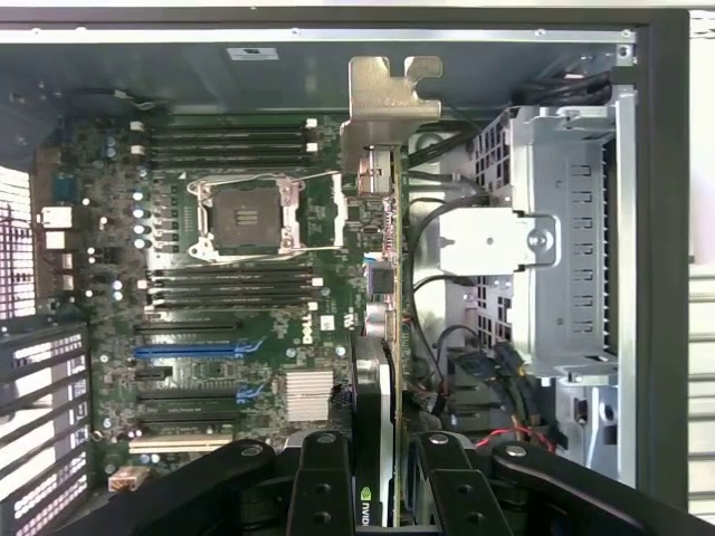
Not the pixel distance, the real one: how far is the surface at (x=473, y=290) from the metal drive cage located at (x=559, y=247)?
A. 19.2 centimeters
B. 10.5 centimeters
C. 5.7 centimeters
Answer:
B.
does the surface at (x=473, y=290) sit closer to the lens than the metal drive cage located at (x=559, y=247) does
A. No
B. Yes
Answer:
A.
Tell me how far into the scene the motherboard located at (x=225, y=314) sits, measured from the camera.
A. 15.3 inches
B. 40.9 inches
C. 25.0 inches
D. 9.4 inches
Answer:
A.
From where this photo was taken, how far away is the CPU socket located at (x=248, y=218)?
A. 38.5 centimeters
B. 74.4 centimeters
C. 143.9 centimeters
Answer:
A.
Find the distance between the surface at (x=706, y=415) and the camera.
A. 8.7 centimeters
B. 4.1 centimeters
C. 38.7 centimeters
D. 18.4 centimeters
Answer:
C.
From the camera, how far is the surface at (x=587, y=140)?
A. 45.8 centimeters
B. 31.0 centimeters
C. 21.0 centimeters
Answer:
B.
